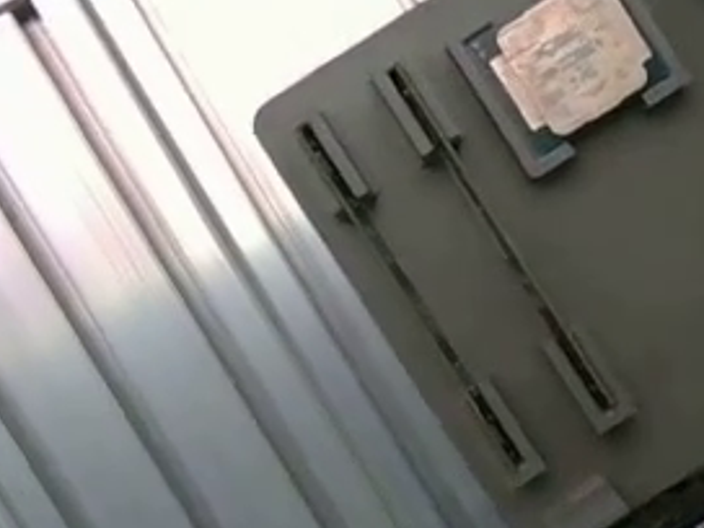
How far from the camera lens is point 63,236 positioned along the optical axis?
0.385m

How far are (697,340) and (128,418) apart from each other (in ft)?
0.680

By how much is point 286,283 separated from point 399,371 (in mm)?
52

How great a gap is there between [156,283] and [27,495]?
0.091 m

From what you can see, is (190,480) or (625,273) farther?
(190,480)

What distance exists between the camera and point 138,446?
1.247 feet

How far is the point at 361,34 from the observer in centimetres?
37.4

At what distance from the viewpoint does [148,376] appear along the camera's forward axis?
0.380 meters

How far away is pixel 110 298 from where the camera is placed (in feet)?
1.256

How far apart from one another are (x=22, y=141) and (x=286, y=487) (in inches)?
6.23

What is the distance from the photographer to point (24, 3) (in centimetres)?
39.2

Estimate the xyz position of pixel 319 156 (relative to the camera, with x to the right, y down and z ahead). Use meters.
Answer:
(-0.010, -0.035, 0.345)

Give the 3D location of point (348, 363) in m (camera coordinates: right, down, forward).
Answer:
(-0.001, 0.036, 0.371)

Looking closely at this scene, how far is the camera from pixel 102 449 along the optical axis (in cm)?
38.2

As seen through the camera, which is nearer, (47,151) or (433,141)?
(433,141)

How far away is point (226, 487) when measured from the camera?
0.376 m

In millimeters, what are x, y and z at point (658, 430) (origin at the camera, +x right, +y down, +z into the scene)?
(108, 59, 348)

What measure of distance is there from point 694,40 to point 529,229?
8.9 centimetres

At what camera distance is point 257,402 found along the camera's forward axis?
37.6cm

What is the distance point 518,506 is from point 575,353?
60 millimetres
